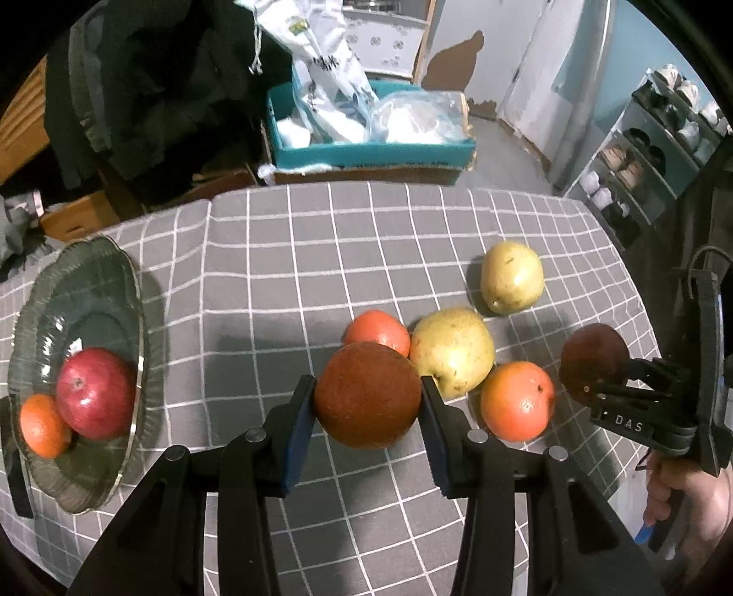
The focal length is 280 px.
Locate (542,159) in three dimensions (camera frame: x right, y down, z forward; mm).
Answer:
(1050, -884, 1241)

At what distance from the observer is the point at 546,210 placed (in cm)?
33.5

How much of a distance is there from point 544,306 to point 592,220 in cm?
23.6

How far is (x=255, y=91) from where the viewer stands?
0.360 meters

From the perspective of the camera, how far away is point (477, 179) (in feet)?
3.275

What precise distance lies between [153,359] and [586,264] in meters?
0.531

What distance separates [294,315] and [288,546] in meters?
0.174

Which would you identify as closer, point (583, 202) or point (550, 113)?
point (583, 202)

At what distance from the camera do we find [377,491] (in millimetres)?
169

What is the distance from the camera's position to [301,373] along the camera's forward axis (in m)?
0.197

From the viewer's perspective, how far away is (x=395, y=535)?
0.498 ft

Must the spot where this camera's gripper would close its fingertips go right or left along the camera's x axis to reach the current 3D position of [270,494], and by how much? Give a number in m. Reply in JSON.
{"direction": "left", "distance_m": 0.025}

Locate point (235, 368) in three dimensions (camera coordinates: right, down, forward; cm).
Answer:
(-9.0, 4.1, 17.9)

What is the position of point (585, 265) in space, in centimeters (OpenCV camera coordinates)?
(32.7, -6.6, 31.9)

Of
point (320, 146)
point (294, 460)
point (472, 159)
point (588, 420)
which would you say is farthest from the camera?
point (472, 159)

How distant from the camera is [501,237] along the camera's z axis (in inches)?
11.91

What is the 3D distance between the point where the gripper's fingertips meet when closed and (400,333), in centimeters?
6.7

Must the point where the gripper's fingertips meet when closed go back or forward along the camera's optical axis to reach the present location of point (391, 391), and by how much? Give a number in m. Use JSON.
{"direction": "back", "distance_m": 0.037}

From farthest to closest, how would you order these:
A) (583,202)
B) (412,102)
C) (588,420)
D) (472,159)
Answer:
1. (583,202)
2. (472,159)
3. (412,102)
4. (588,420)

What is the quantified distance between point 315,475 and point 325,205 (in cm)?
23.4

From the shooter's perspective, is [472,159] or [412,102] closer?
[412,102]

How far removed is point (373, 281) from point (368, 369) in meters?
0.158

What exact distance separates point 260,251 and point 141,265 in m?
0.127

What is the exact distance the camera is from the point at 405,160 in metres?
0.414

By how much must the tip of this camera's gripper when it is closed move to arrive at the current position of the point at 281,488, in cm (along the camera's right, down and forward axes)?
(-2.1, 1.1, -7.1)

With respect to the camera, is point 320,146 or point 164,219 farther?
point 320,146

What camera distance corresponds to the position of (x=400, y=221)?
276mm
